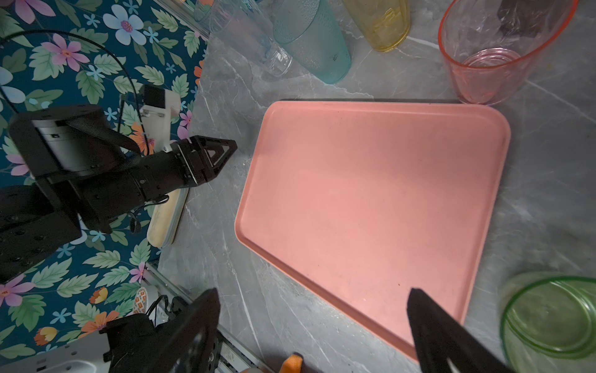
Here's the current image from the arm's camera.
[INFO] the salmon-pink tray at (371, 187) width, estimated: 15.1 inches
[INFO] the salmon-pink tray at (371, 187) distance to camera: 11.5 inches
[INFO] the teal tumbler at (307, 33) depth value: 10.1 inches
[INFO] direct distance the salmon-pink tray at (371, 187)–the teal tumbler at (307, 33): 7.9 inches
